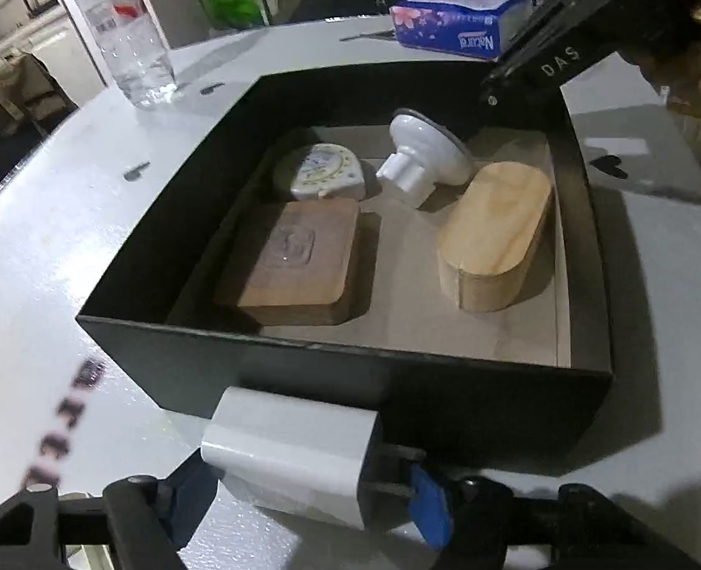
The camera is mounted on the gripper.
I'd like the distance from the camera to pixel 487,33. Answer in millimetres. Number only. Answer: 367
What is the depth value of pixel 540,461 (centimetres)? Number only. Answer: 13.7
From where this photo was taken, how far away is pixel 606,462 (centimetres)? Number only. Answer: 14.5
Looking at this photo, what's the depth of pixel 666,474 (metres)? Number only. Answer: 0.135
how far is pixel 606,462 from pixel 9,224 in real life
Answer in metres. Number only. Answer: 0.506
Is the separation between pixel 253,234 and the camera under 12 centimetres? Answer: No
